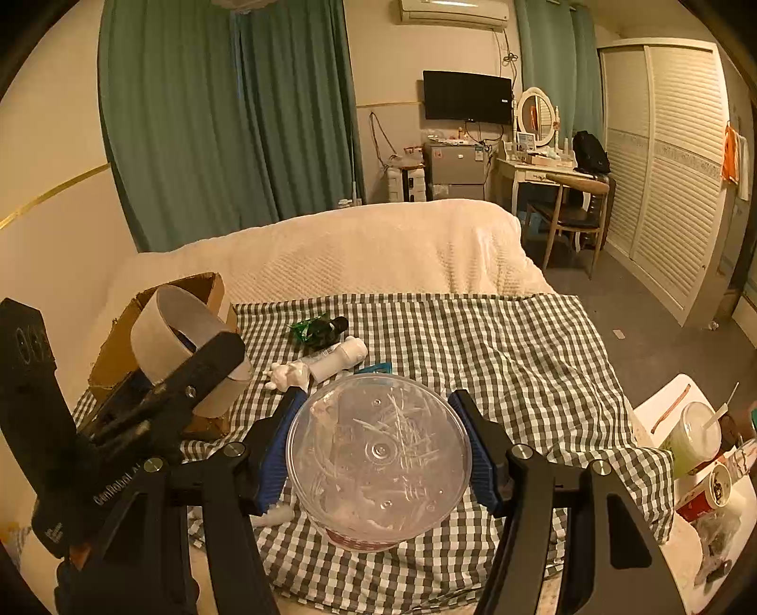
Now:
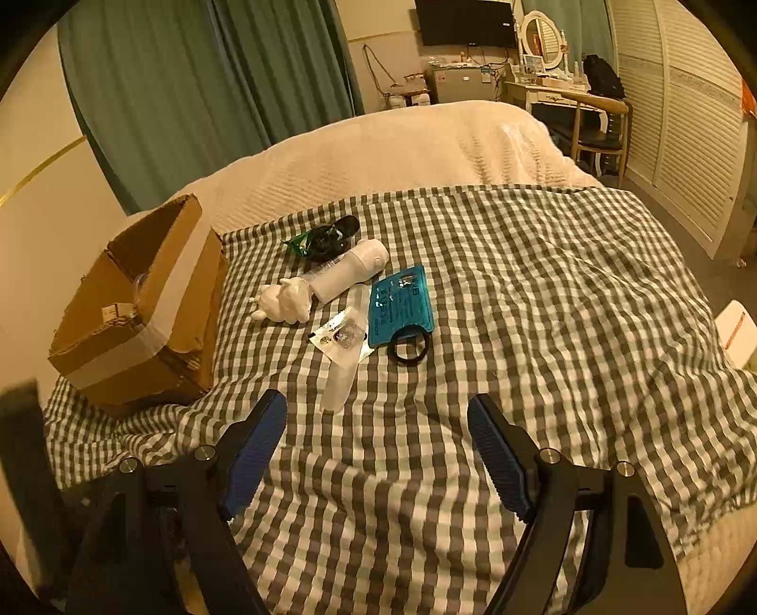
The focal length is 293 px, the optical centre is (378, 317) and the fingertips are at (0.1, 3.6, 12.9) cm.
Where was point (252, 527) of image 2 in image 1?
[266, 545]
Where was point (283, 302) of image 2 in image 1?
[290, 380]
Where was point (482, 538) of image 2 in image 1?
[445, 556]
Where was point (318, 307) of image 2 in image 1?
[313, 385]
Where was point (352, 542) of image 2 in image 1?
[342, 558]
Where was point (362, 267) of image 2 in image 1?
[347, 359]
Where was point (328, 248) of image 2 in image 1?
[323, 339]
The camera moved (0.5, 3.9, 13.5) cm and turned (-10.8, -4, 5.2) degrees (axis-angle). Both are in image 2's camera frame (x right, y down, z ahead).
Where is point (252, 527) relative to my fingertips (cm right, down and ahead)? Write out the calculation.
In image 1: (266, 545)
Lens distortion: too large to triangulate
Depth ≈ 17.7 cm
Right of the camera ≈ -10.4 cm
Down from the camera ≈ 17.3 cm
Offset = (right, down, depth) - fingertips = (-10.4, 17.3, 17.7) - (0.1, 3.6, 12.9) = (-10.5, 13.7, 4.8) cm
Between the fingers? no
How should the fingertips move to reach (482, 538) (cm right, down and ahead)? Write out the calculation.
In image 1: (445, 556)
Lens distortion: too large to triangulate
Depth ≈ 14.5 cm
Right of the camera ≈ 7.0 cm
Down from the camera ≈ 14.8 cm
Offset = (right, down, depth) - fingertips = (7.0, 14.8, 14.5) - (0.1, 3.6, 12.9) = (6.9, 11.2, 1.6) cm
Between the fingers? no
